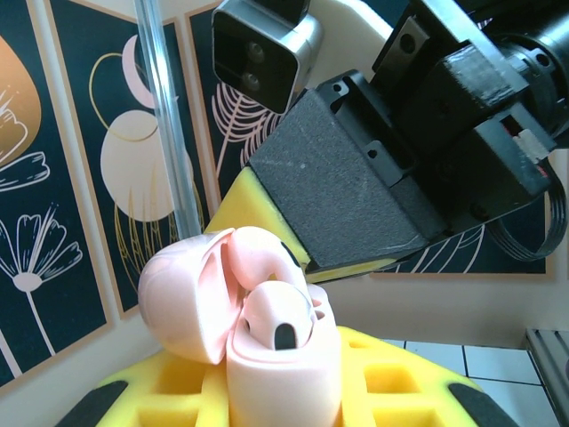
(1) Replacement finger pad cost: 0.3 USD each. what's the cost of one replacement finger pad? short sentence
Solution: One replacement finger pad costs 0.3 USD.
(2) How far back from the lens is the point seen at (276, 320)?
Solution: The depth of the point seen at (276, 320) is 0.059 m.
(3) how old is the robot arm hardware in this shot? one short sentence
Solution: I can't tell its age from the photo.
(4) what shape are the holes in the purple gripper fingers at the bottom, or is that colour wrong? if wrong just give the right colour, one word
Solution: Yellow
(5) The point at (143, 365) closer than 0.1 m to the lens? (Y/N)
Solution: Y
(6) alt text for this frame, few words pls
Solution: Robot gripper near patterned wall panels
